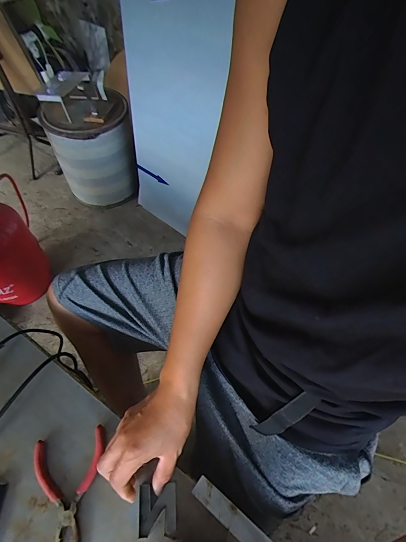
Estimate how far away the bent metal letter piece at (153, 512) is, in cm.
39.6
